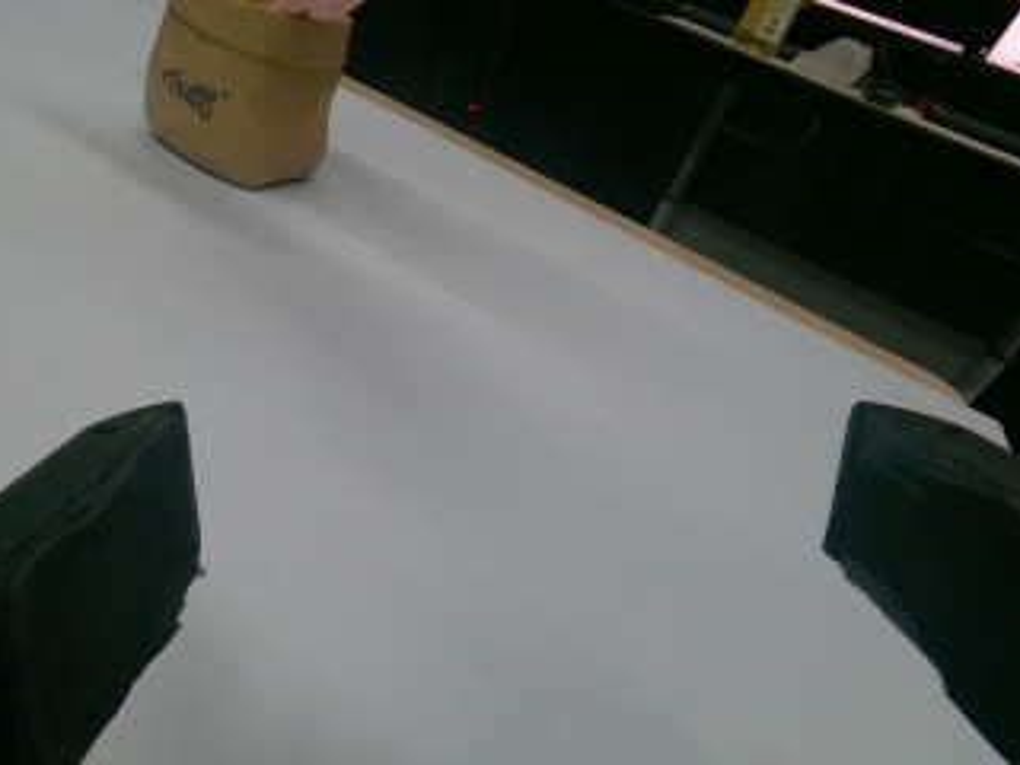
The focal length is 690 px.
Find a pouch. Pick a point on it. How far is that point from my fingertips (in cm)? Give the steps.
Where the fingertips would meet: at (508, 436), depth ~ 11.2 cm
Pouch: at (240, 97), depth ~ 29.1 cm
Ahead = object depth - fingertip depth = 29.1 - 11.2 = 17.9 cm
Right of the fingertips ~ -9.8 cm
Down from the fingertips ~ -13.0 cm
Distance = sqrt(ahead**2 + right**2 + down**2) = sqrt(17.9**2 + (-9.8)**2 + (-13.0)**2) = 24.2 cm
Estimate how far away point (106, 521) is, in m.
0.068
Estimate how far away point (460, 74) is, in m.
1.946
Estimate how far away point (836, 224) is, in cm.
160.9
